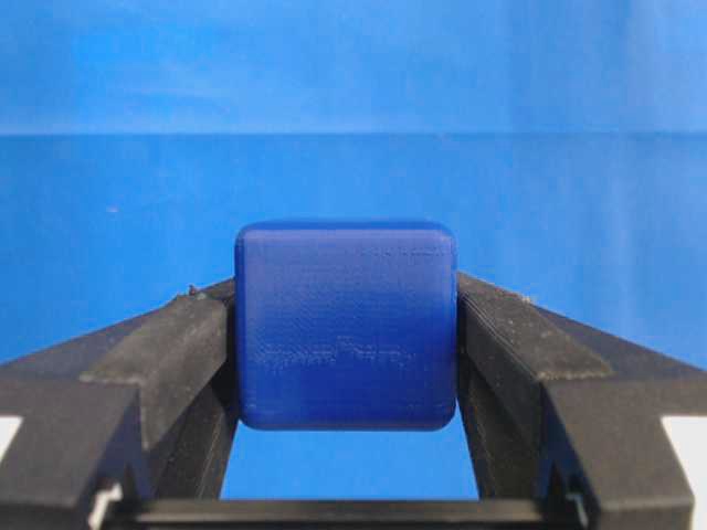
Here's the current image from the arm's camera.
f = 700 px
Estimate the real-world distance between the blue block located at (347, 324) and the spot at pixel (177, 324).
a: 0.6 cm b: 6.2 cm c: 1.4 cm d: 2.9 cm

d: 2.9 cm

Estimate the real-world distance between the spot at pixel (505, 508) and the spot at pixel (285, 346).
a: 37.3 cm b: 4.8 cm c: 18.8 cm d: 9.5 cm

b: 4.8 cm

Estimate the real-world distance between the spot at pixel (683, 309) and the spot at pixel (429, 139).
a: 15.3 cm b: 8.0 cm

a: 15.3 cm

Estimate the real-world distance between the spot at pixel (676, 306) and the spot at pixel (320, 183).
a: 18.9 cm b: 35.6 cm

a: 18.9 cm

Please report the distance between the lens and the blue block located at (347, 324).
a: 5.2 cm b: 11.8 cm c: 7.8 cm

b: 11.8 cm

